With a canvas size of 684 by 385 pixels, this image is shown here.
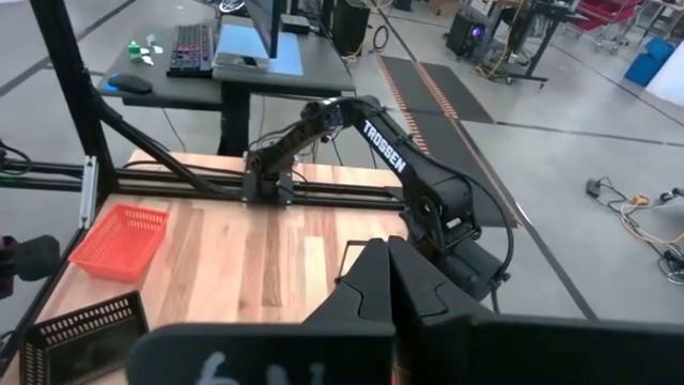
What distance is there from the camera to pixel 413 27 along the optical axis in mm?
5449

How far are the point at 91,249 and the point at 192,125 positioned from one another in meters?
1.86

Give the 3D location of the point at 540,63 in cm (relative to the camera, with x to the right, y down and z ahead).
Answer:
(292.1, -196.7, 518.4)

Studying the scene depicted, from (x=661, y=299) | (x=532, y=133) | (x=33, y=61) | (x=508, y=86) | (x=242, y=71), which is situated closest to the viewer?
(x=242, y=71)

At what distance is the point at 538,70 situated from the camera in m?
5.00

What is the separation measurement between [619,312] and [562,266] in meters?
0.36

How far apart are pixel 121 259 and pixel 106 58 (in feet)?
10.34

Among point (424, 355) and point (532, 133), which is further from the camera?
point (532, 133)

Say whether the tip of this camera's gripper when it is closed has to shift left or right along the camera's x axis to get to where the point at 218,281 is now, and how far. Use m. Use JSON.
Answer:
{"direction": "left", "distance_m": 0.269}

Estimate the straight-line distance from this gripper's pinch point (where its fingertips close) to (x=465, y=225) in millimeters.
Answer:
379

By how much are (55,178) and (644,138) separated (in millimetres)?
5230

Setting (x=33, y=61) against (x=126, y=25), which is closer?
(x=33, y=61)

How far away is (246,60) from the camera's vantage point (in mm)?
1156

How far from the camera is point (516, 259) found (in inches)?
83.36

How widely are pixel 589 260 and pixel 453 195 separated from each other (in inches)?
92.01

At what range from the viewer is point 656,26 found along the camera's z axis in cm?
510.2

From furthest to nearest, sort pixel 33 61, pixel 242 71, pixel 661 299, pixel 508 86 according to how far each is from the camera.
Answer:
pixel 508 86 > pixel 33 61 > pixel 661 299 > pixel 242 71

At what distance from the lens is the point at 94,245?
0.65 meters

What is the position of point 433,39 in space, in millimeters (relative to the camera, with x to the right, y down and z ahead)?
(1331, -2394, 5327)

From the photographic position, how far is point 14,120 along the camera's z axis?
2266 mm

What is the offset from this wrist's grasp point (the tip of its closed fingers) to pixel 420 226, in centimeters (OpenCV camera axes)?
(8.7, 2.5, 35.0)

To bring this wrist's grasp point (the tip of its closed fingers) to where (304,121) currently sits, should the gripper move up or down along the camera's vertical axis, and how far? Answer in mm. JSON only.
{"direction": "up", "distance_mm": 147}

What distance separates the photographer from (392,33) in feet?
16.76

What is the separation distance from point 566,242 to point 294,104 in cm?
232.6

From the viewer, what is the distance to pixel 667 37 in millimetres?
4901

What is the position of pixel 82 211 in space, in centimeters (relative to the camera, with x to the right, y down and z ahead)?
(-55.6, 3.7, 71.6)

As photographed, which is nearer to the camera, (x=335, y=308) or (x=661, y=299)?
(x=335, y=308)
